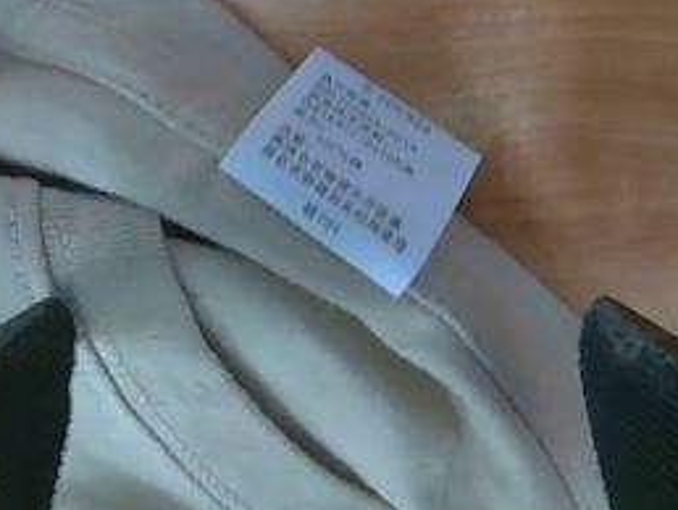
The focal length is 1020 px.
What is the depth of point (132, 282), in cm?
15.2
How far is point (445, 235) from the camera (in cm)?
15.6
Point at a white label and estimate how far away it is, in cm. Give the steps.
Location: (337, 151)
Endpoints: (270, 104), (442, 229)
Size in pixels = √((442 - 270)² + (229 - 104)²) = 213 px
Real size ≈ 3.0 cm
Distance from the camera = focal length · real size / size in pixels = 1020 · 3.0 / 213 = 14.4 cm
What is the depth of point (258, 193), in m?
0.14
